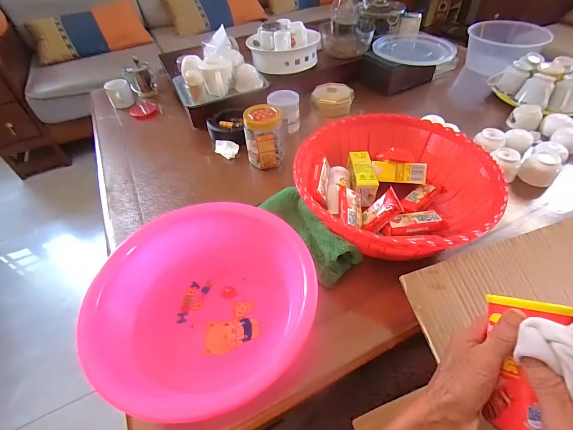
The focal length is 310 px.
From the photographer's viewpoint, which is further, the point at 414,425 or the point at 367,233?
the point at 367,233

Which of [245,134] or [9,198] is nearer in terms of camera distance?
[245,134]

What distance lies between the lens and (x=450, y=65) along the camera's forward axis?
1059 millimetres

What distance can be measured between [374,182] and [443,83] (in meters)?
0.695

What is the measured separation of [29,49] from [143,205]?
1763 mm

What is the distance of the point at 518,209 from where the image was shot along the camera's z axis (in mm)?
671

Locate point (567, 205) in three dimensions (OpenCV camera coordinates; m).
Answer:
(0.628, -0.020, 0.685)

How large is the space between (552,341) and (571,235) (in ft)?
1.112

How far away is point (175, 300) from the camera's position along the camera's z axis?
49.7 centimetres

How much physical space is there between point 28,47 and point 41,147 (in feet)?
1.994

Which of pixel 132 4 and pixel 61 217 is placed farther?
pixel 132 4

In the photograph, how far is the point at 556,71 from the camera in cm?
82.7

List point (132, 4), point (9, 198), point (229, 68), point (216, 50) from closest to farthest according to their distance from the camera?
point (229, 68)
point (216, 50)
point (9, 198)
point (132, 4)

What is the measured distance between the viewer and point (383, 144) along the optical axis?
693 mm

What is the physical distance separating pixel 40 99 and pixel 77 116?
0.157 metres

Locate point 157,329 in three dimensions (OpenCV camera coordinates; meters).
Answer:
(-0.192, 0.170, 0.455)

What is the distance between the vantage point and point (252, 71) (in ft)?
2.884

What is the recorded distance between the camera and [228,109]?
87.5cm

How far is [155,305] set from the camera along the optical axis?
1.562 feet

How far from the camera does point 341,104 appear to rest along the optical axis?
2.830 ft

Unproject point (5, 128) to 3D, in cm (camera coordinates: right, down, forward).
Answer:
(-130.4, -40.1, 141.9)

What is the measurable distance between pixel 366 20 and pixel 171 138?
768mm

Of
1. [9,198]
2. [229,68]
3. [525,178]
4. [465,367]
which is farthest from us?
[9,198]
